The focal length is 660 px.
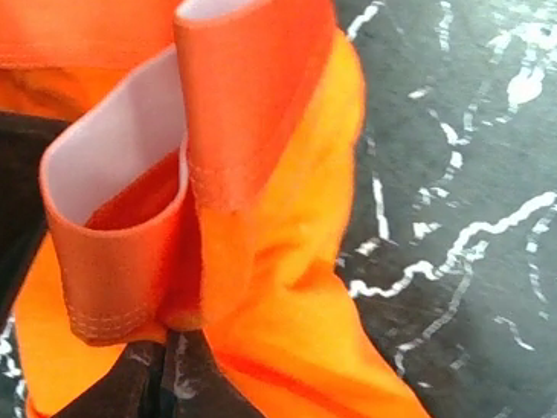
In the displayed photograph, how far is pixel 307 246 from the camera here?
6.29 inches

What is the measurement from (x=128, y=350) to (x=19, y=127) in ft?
0.184

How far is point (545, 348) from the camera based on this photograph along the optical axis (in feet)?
0.626

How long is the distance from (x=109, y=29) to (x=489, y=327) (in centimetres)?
12.9

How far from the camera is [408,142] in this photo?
174 mm

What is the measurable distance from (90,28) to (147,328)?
0.231ft

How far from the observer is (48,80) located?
160 mm

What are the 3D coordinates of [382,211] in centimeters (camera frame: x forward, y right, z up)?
(18.1, 2.7, -0.1)

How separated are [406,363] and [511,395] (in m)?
0.031

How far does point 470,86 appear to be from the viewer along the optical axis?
0.168 metres

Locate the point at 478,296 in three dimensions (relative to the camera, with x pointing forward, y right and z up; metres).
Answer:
(0.187, 0.054, -0.024)

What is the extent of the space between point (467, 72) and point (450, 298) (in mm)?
61

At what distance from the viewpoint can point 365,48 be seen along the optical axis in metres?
0.167

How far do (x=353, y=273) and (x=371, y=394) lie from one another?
3.4 centimetres

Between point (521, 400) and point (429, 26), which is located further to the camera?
point (521, 400)

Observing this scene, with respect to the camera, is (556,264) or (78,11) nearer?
(78,11)

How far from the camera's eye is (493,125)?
17.1 cm

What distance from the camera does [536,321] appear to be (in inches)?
7.41

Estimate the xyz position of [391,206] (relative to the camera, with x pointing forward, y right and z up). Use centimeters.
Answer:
(18.1, 2.9, 0.0)

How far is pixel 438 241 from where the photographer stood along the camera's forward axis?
18.3 cm
